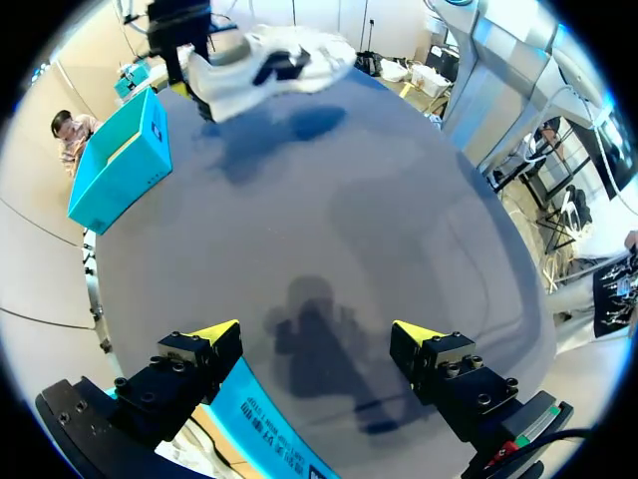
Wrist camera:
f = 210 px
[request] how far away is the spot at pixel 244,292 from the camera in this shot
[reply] 31.3 cm from the camera.
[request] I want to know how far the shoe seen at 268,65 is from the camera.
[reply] Somewhere near 20.8 cm.
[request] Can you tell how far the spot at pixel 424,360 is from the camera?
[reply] The camera is 6.9 cm from the spot at pixel 424,360.
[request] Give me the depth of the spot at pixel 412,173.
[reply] About 38.1 cm from the camera.
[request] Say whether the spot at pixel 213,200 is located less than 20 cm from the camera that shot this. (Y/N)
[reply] N.
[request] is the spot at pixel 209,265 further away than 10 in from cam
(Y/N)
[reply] Y.
